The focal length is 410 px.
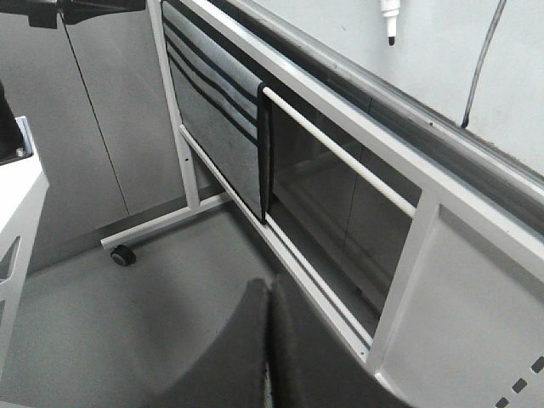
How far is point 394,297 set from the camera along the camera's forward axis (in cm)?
48.3

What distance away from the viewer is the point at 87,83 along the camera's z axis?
0.905m

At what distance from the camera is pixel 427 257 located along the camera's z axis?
416 mm

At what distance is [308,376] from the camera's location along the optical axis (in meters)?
0.069

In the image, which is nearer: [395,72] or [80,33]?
[395,72]

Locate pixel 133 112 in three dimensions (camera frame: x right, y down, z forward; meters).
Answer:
(-0.336, -0.196, 0.993)

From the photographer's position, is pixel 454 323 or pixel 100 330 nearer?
pixel 454 323

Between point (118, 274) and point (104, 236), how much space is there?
11.6 centimetres

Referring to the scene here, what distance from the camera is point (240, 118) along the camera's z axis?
0.681 meters

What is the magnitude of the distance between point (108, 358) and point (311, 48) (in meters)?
0.919

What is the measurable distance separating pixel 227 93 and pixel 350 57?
12.89 inches

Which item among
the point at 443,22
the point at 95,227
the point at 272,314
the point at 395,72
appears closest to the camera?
the point at 272,314

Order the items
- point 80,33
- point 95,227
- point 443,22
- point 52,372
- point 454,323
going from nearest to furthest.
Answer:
1. point 443,22
2. point 454,323
3. point 80,33
4. point 52,372
5. point 95,227

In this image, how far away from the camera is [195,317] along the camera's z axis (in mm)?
1097

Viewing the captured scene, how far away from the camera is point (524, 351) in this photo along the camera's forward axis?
1.171 feet

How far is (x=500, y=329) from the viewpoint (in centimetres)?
37.1

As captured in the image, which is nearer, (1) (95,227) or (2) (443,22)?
(2) (443,22)

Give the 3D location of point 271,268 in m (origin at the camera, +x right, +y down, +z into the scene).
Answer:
(-0.011, 0.211, 1.198)

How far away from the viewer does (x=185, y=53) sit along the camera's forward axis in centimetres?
79.8

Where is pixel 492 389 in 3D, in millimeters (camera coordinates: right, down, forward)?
(212, 190, 409)

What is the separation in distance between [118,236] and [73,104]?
1.371ft

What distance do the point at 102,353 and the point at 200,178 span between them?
515mm

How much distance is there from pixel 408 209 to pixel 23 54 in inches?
31.22
